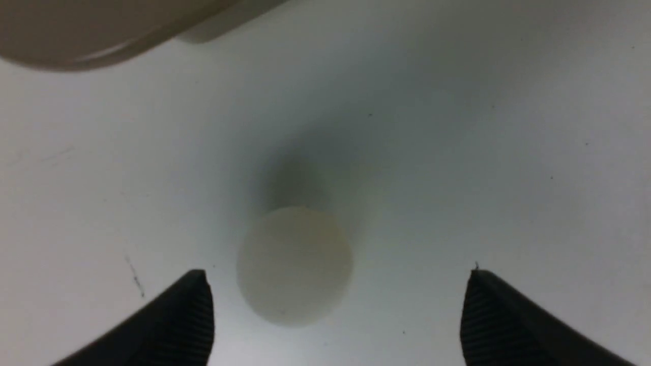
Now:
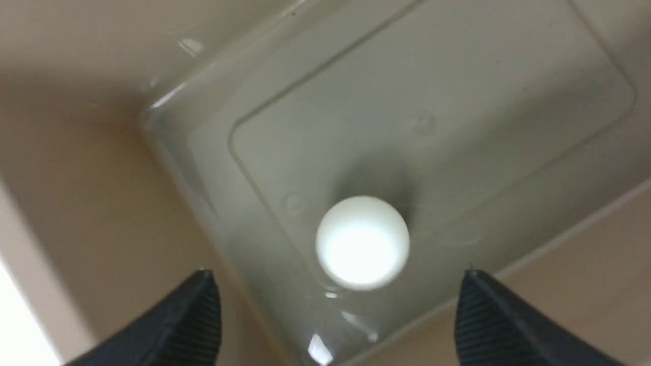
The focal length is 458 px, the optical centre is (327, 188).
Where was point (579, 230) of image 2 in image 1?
out of view
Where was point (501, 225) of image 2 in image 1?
out of view
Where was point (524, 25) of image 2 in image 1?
out of view
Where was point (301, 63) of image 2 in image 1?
out of view
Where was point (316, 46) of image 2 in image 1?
out of view
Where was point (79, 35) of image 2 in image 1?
out of view
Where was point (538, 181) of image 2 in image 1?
out of view
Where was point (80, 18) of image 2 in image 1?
out of view
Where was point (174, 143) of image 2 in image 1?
out of view
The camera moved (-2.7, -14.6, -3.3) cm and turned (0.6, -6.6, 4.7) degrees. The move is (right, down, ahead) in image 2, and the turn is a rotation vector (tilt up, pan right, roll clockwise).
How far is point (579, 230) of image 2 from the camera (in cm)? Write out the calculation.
In image 1: out of view, so can't triangulate
Estimated depth ~ 21.3 cm
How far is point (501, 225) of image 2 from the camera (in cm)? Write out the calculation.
In image 1: out of view, so can't triangulate
Estimated depth ~ 21.8 cm
